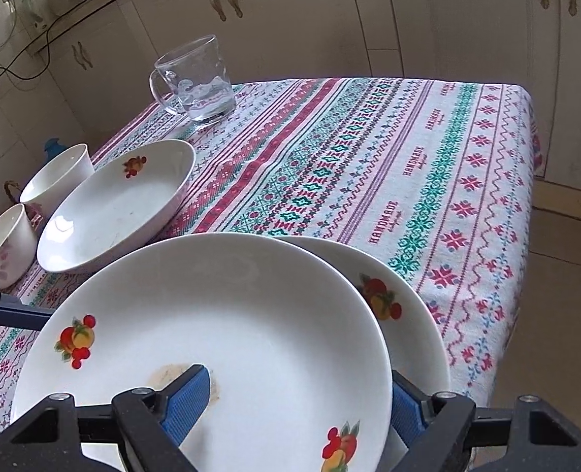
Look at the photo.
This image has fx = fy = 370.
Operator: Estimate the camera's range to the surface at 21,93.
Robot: 55.1 in
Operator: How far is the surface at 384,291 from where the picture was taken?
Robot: 6.6 in
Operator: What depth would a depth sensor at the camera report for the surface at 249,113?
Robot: 16.6 in
